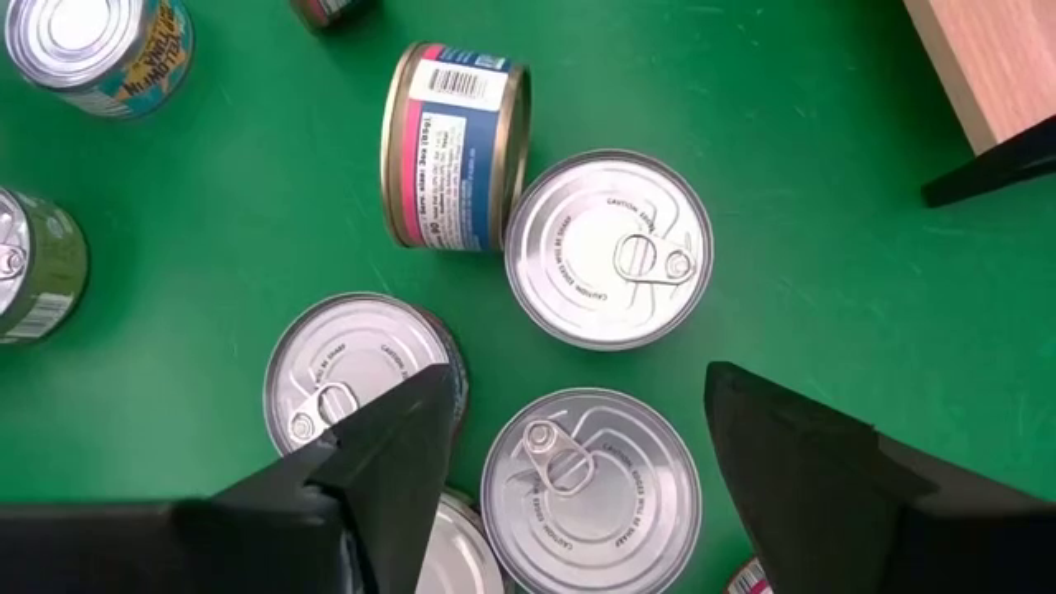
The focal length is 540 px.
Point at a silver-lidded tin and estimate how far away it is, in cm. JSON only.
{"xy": [588, 485], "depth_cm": 21.2}
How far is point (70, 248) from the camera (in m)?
0.28
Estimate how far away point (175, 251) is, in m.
0.29
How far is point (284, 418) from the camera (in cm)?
23.3
